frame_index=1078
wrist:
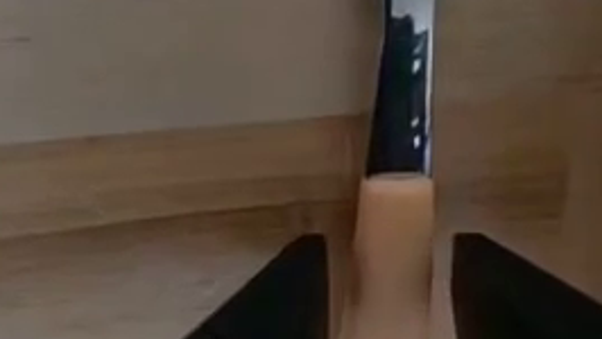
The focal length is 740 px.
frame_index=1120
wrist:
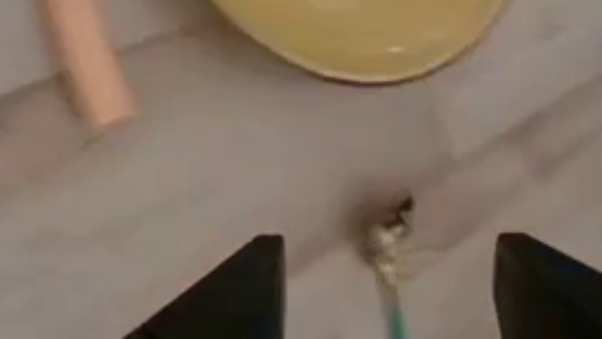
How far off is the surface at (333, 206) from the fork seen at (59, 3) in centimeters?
17.3 cm
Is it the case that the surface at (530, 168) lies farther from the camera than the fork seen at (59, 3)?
yes
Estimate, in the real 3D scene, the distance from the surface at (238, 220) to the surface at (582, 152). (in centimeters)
29.6 cm
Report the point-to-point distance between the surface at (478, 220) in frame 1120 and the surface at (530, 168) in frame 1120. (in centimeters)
6.0 cm
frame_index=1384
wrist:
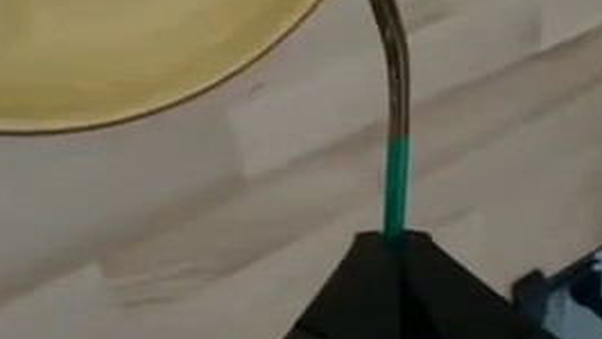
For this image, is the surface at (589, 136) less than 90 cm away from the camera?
yes
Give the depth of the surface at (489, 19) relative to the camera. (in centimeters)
38.7 cm
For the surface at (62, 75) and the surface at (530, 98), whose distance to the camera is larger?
the surface at (530, 98)
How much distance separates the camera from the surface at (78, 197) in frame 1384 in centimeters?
32.1 cm
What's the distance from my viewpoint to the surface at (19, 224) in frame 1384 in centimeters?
31.2 cm
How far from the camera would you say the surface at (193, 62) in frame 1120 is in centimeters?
32.2 cm
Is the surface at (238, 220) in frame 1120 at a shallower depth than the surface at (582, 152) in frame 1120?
yes
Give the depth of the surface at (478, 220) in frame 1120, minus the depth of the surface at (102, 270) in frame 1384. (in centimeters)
11.9 cm
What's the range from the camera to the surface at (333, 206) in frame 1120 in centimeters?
38.7 cm
